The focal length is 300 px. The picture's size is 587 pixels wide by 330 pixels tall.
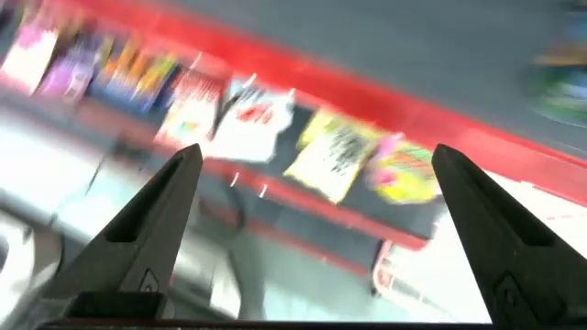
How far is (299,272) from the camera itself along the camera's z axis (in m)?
1.076

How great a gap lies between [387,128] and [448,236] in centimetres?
48.2

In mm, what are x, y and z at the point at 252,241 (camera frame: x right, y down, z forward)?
(-141, 278, 1100)

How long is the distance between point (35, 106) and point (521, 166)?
99.3 cm

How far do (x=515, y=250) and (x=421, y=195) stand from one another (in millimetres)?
564

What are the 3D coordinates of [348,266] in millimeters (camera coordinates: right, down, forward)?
(190, 338, 1007)

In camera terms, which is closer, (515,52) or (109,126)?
(515,52)

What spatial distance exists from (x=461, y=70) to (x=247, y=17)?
0.199 meters

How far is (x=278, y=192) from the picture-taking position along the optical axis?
26.73 inches

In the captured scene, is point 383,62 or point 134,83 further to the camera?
point 134,83

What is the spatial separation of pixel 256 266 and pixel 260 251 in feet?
0.174

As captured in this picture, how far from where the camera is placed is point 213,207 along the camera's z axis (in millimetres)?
1078

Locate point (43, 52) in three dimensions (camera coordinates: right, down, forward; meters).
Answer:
(-0.607, -0.277, 0.736)

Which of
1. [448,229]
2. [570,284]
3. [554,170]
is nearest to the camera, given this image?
[570,284]

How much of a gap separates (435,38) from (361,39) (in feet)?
0.232

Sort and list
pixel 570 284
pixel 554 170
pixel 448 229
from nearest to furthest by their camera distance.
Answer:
pixel 570 284 → pixel 554 170 → pixel 448 229

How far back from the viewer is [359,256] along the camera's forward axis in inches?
39.79

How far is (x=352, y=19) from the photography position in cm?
28.3

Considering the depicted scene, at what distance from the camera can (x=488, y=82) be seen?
0.857 feet

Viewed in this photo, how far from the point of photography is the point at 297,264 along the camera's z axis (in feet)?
3.554

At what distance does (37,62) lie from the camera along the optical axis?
0.736 m

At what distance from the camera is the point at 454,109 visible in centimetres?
25.1
